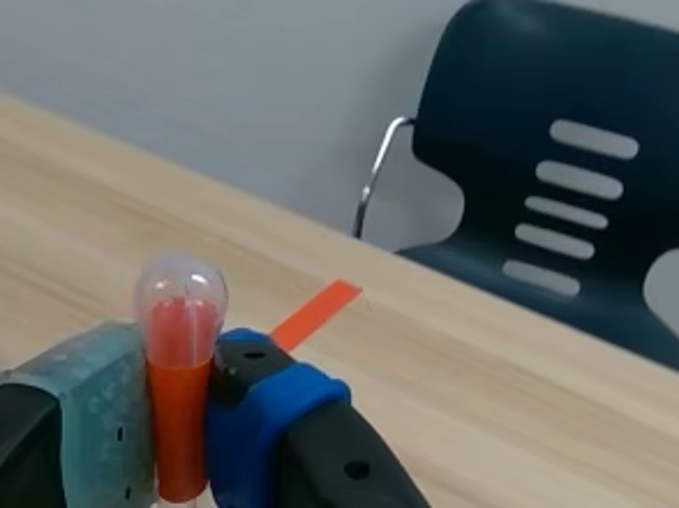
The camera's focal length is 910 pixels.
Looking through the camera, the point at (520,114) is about 120.1 centimeters away.
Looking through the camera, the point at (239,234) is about 66.1 centimeters away.
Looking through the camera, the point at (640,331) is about 124.3 centimeters away.
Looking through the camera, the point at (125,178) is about 70.1 centimeters away.
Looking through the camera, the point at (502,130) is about 121.1 centimeters away.
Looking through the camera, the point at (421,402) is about 52.6 centimeters away.
